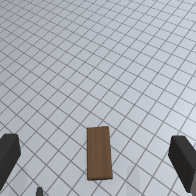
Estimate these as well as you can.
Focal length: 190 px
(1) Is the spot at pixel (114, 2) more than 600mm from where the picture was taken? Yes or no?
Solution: no
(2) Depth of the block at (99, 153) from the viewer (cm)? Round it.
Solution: 22cm
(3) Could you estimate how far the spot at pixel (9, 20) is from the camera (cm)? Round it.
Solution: 38cm
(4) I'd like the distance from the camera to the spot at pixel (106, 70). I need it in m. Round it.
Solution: 0.29m
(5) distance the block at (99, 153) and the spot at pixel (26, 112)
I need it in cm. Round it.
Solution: 12cm
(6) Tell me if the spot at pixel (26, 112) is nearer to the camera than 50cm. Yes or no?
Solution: yes
